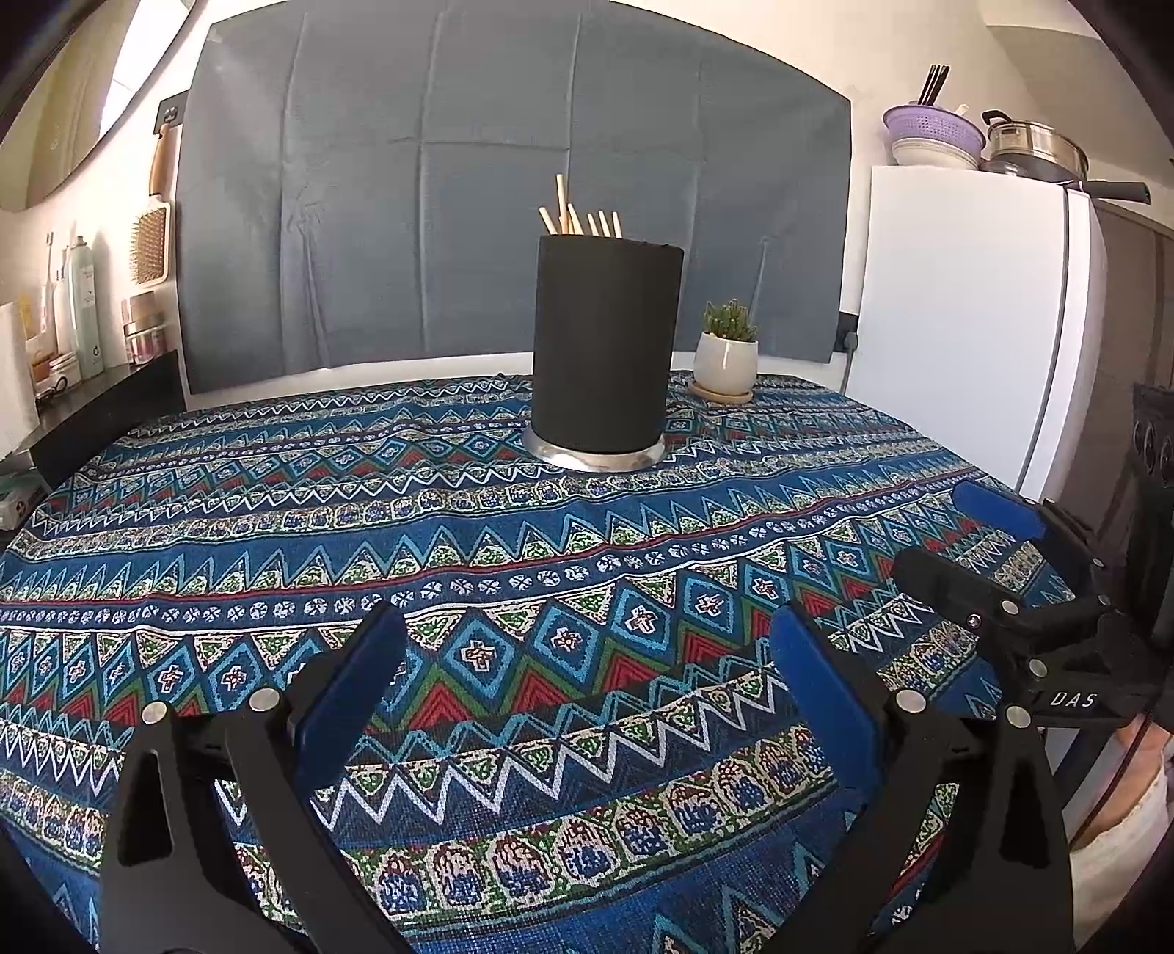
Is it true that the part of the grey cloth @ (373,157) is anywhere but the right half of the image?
yes
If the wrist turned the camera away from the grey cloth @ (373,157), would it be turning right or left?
right
